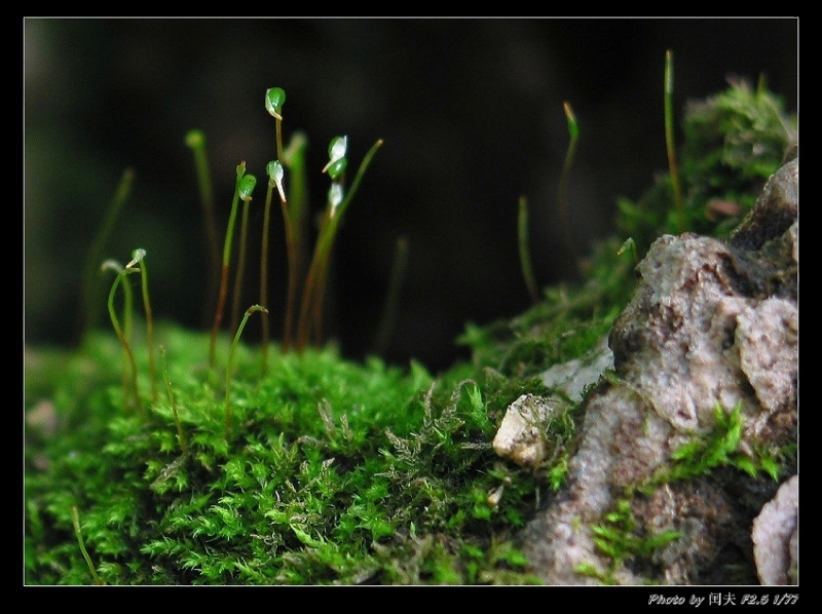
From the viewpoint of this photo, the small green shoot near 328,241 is 3 inches away.
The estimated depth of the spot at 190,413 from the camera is 3 inches.
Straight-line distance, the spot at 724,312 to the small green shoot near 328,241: 1 inch.
